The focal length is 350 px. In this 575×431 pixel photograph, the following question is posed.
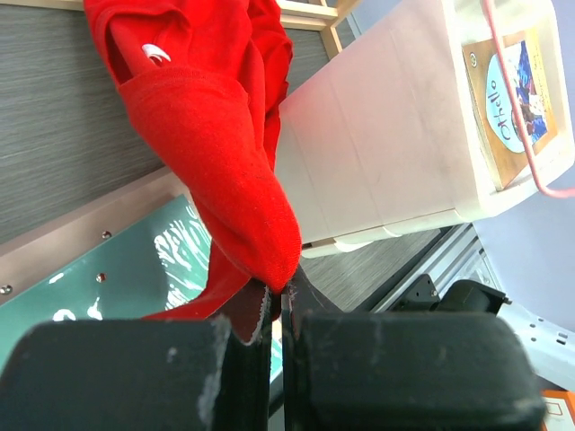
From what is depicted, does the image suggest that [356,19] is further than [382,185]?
Yes

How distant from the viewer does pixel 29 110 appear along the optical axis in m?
0.329

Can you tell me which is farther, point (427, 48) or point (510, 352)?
point (427, 48)

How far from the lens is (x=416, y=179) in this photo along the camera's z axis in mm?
307

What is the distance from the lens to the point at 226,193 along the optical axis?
13.7 cm

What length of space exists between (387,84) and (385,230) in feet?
0.450

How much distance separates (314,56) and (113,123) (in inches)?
13.55

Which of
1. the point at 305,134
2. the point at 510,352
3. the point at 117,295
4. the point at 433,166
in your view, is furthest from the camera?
the point at 305,134

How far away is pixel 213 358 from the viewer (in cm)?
3.2

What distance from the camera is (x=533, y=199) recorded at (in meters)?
0.643

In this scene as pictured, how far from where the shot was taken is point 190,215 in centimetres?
37.0

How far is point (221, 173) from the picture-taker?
143 millimetres

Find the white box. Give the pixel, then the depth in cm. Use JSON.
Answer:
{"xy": [377, 153], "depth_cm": 33.1}

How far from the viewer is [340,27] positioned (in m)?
0.626

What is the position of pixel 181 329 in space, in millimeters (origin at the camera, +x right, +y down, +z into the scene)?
(-10, 11, 33)

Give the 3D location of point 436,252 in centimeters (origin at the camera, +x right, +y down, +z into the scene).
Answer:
(27.3, 6.5, 64.9)

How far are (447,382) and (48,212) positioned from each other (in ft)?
1.230

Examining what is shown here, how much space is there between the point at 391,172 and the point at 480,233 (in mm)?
529
